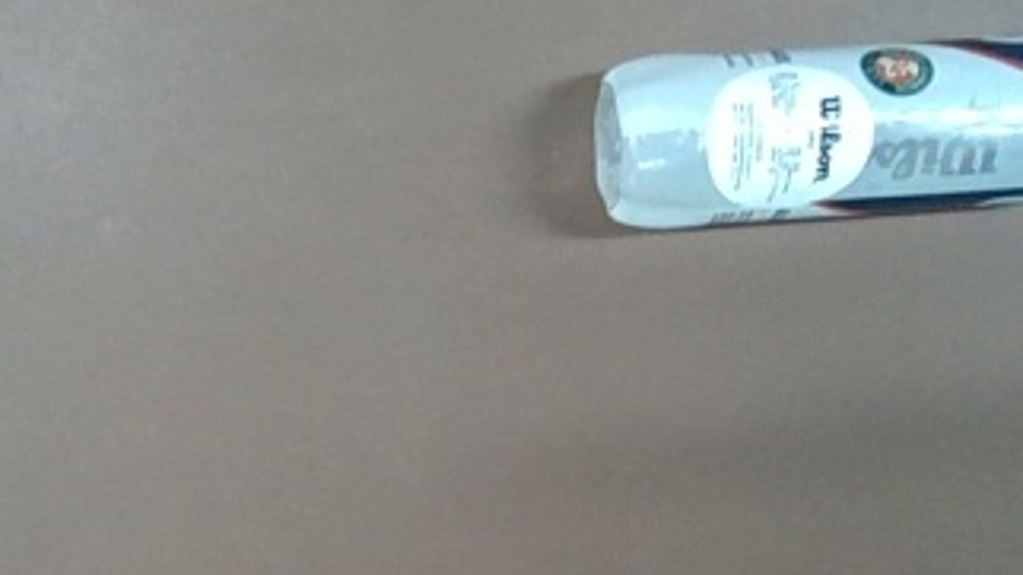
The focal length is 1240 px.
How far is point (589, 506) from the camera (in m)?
0.61
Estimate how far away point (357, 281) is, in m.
0.58
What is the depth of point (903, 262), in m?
0.59
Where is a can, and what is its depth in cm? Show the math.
Location: (710, 138)
Edges: (861, 49), (871, 214)
Size in pixels = sqrt((871 - 861)^2 + (214 - 49)^2) = 165 px
Actual size ≈ 7.1 cm
Depth = focal length * actual size / size in pixels = 1240 * 7.1 / 165 = 53.4 cm
